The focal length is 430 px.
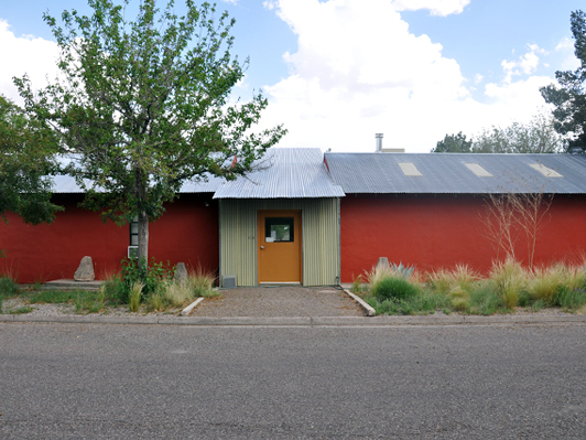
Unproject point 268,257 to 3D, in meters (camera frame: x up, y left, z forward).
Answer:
(-1.13, 0.75, 12.99)

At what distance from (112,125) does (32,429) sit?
735 cm

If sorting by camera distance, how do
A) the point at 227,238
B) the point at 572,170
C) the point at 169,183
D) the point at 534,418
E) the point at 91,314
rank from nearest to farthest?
1. the point at 534,418
2. the point at 91,314
3. the point at 169,183
4. the point at 227,238
5. the point at 572,170

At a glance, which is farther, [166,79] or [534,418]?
[166,79]

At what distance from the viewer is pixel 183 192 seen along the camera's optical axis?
13.0 meters

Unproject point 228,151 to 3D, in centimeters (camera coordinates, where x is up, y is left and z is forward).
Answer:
(162, 153, 1020)

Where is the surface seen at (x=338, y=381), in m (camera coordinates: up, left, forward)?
(-1.76, -0.50, 4.74)

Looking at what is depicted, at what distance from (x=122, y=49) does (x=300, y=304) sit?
263 inches

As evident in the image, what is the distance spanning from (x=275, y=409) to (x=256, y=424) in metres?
0.34

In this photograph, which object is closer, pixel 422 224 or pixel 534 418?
pixel 534 418

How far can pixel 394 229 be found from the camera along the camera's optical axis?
1381 cm

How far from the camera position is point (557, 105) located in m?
22.4

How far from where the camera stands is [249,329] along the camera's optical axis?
7697 millimetres

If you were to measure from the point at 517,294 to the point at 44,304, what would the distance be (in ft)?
33.3

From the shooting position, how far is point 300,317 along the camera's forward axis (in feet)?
27.3

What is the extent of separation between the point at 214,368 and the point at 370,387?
1.87 metres

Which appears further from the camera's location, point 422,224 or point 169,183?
point 422,224

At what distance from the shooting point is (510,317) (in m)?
8.32

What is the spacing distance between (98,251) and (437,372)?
465 inches

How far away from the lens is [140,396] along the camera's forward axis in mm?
4183

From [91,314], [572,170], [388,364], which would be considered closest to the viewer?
[388,364]

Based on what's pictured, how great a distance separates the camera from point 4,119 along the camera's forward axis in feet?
32.3

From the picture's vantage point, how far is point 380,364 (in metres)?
5.39
